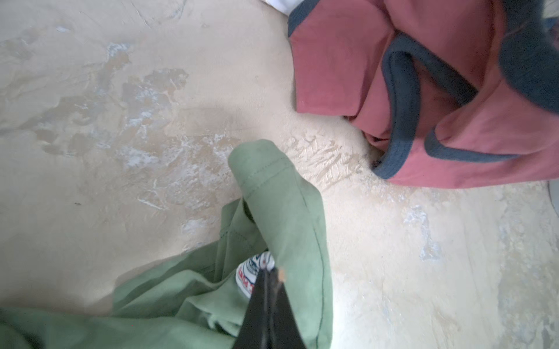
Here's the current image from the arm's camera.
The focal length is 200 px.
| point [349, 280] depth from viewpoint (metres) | 0.187 |
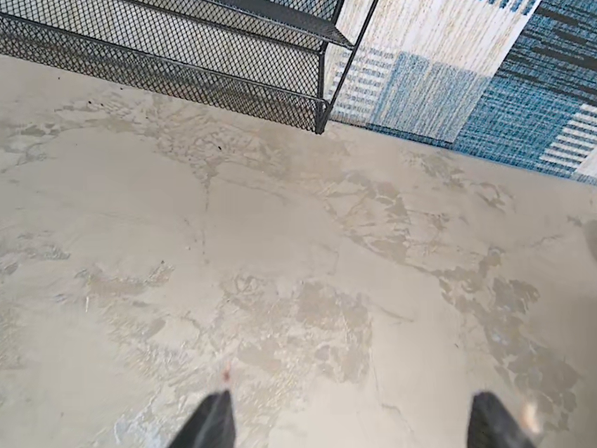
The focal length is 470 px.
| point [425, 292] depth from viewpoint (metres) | 0.491 |
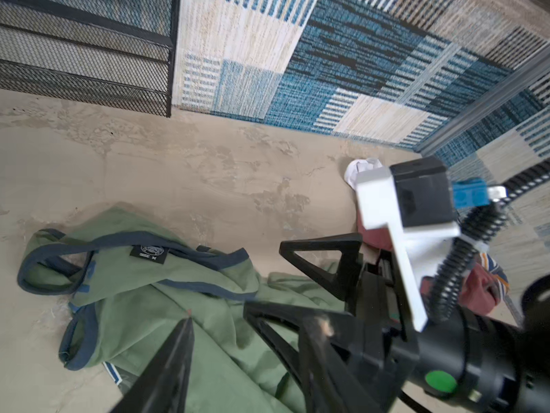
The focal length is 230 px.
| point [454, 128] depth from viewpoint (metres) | 0.746 |
